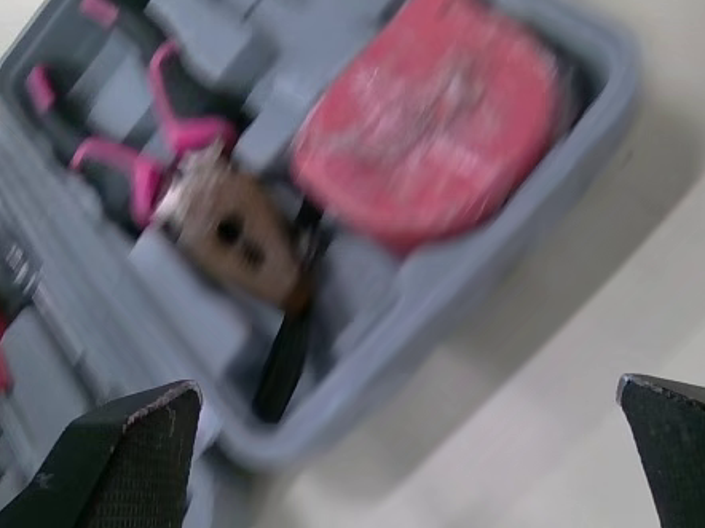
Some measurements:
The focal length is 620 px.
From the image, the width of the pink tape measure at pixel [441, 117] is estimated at 5.5 cm.
